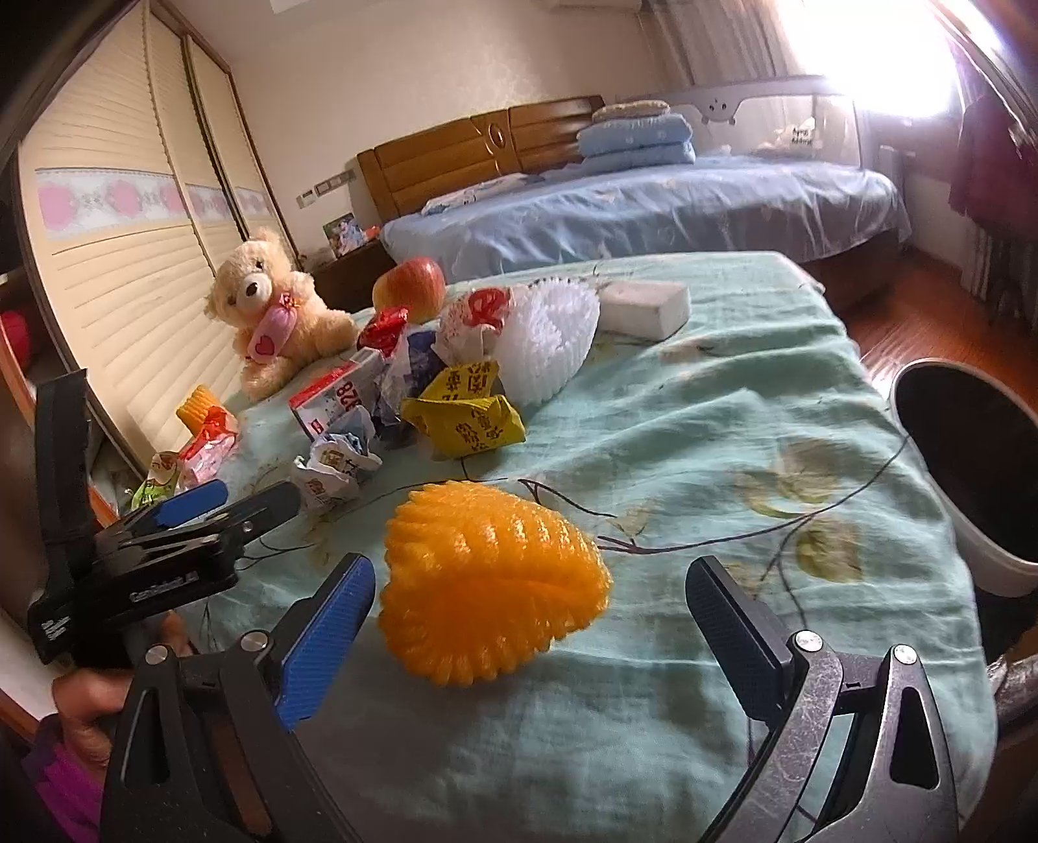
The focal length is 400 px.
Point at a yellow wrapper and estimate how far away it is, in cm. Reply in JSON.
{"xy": [455, 411], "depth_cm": 20.6}
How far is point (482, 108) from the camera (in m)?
1.943
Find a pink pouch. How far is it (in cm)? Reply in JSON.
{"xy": [276, 326], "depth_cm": 41.5}
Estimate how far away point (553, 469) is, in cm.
20.0
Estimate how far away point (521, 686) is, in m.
0.122
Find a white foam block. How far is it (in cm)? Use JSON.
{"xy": [636, 308], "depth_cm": 27.0}
